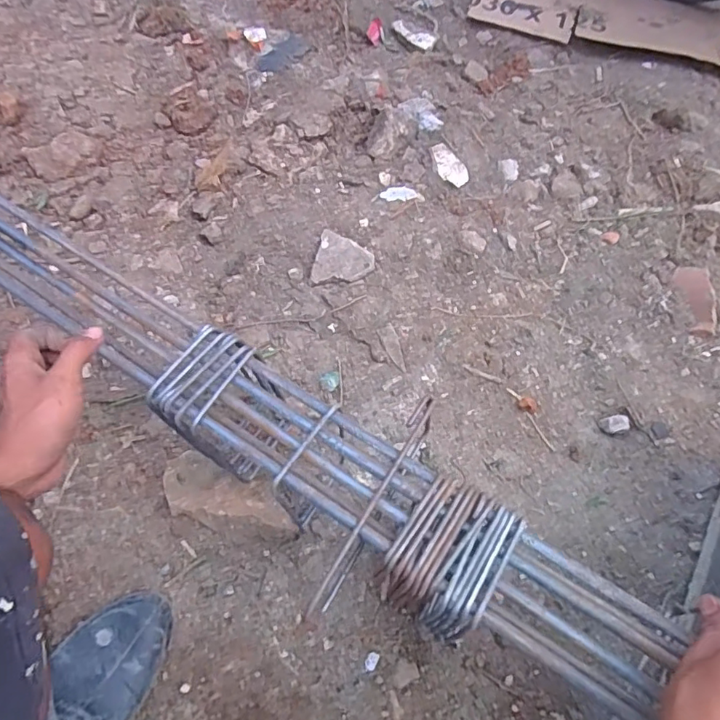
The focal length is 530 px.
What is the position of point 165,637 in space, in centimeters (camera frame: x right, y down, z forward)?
(-19.0, 27.1, 55.5)

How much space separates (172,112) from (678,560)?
1.055 meters

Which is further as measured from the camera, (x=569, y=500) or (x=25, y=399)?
(x=569, y=500)

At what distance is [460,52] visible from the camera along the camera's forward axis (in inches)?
42.46

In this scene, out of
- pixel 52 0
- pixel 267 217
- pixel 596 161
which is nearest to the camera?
pixel 267 217

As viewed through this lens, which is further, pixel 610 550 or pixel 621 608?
pixel 610 550

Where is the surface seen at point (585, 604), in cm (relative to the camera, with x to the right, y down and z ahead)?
(16.3, 17.4, 39.1)

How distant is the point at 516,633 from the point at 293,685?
291mm

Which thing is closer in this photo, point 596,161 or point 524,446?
point 524,446

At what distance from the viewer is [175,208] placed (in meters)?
0.868

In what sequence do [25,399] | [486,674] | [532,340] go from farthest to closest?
[532,340] → [486,674] → [25,399]

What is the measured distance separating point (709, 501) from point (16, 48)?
1.408 m

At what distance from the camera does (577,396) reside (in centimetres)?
71.3

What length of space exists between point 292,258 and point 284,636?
1.613 feet

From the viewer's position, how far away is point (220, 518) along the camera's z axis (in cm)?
60.5

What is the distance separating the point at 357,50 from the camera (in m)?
1.090

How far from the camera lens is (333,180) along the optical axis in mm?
886

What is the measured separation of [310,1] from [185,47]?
0.289 m

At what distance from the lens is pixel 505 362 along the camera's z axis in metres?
0.716

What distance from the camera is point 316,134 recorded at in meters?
0.929

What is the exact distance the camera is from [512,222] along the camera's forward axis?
844mm

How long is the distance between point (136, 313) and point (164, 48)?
0.836 m

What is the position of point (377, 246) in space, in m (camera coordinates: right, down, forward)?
(0.030, -0.177, 0.809)
